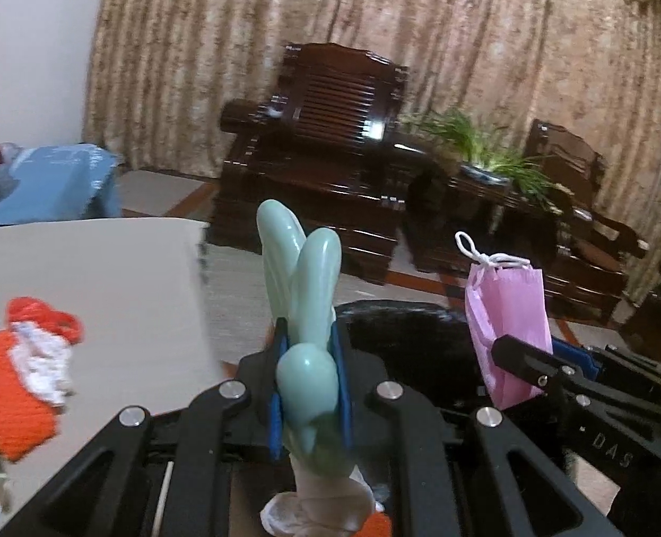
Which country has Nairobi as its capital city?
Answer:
Kenya
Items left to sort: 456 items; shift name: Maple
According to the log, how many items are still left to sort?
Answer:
456 items
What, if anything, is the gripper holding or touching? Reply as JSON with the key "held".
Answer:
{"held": "pale green rubbery item, possibly a glove"}
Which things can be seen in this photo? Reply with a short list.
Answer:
Gripper, pale green rubbery item, pink pouch-like item, white table, orange and white fabric items, wooden chairs, plant, curtains
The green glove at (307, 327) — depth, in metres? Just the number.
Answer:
0.10
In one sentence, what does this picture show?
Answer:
A black gripper holds a pale green rubbery item, possibly a glove, near a white table and a black bin-like container, with dark wooden chairs, a potted plant and patterned curtains behind.
